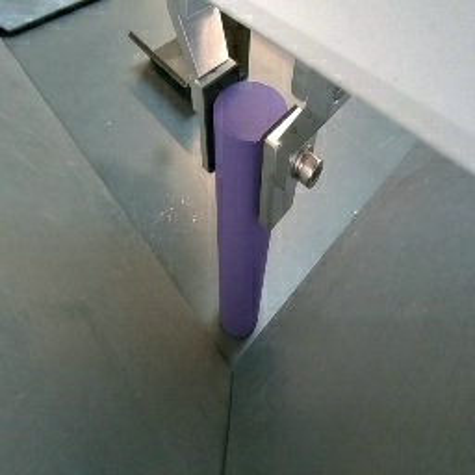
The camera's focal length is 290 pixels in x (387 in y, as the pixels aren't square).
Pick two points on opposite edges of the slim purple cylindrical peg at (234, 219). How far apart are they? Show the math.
Physical size ~ 14.5 cm
Edge pixels: (221, 323), (253, 82)
Size in pixels = sqrt((253 - 221)**2 + (323 - 82)**2) = 243 px
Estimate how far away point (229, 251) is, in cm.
16.8
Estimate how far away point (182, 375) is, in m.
0.18
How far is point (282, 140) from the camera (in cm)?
10.8
